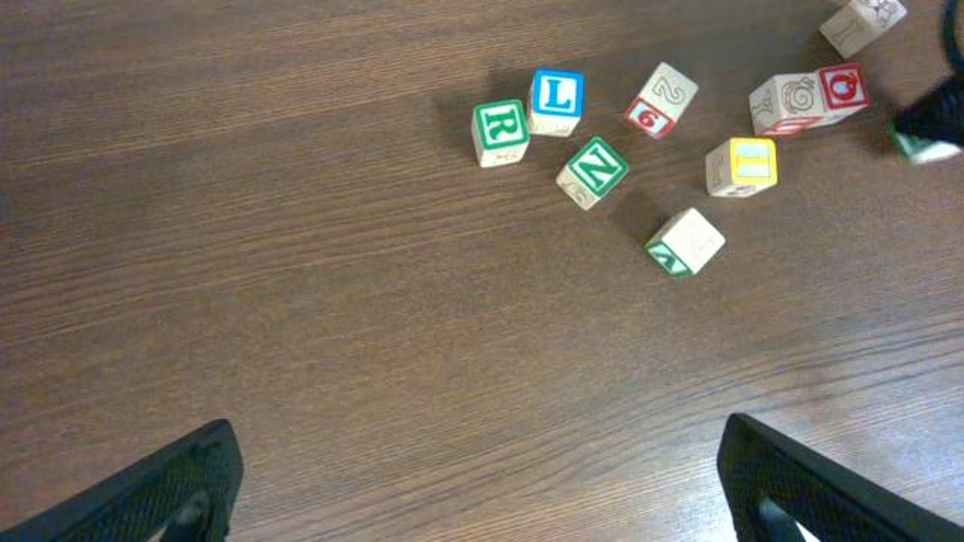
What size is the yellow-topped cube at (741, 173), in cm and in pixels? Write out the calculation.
Physical size ≈ 3.8 cm
Opposite edges: (741, 137), (741, 196)
Size in the image = 196 − 137 = 59 px
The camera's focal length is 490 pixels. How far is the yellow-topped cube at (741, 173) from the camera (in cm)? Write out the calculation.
Distance = focal length × physical size ÷ size in the image = 490 × 3.8 ÷ 59 = 31.6 cm
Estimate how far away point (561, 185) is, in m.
0.329
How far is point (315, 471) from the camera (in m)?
0.297
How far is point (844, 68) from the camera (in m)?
0.325
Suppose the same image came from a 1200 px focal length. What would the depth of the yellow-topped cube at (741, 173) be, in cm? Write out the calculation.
Distance = focal length × physical size ÷ size in the image = 1200 × 3.8 ÷ 59 = 77.3 cm
